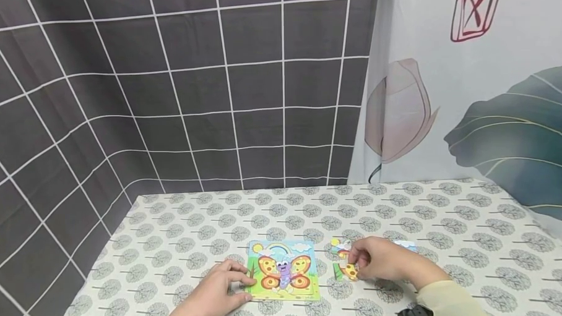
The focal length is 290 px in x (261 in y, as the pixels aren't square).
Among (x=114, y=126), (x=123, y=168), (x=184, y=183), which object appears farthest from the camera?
(x=184, y=183)

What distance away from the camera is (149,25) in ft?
1.737

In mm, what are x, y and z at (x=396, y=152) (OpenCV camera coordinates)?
(291, -17, 801)

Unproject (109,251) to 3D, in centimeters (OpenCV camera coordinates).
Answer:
(-42.2, 25.9, 68.5)

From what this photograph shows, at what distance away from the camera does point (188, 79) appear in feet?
2.040

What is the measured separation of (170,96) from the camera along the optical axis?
647 mm

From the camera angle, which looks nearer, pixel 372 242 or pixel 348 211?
pixel 372 242

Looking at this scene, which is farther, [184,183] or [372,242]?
[184,183]

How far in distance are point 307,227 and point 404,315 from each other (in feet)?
0.889

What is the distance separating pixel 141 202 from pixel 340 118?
0.625 metres

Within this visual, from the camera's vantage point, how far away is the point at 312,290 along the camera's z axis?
0.606 metres

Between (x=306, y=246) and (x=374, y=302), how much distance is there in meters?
0.171

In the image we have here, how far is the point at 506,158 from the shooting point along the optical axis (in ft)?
2.574

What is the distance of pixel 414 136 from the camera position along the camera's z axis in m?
0.766

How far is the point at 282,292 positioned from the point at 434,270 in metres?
0.274

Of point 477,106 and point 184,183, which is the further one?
point 184,183

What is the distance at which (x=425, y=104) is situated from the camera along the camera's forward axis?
706 mm

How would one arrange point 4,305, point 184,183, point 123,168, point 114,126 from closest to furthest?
1. point 4,305
2. point 114,126
3. point 123,168
4. point 184,183

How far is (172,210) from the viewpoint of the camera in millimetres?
808

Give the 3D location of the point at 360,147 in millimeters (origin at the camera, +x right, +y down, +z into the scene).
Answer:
(200, -31, 789)

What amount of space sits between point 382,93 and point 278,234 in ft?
1.475

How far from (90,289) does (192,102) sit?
1.686 feet

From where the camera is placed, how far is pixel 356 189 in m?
0.852
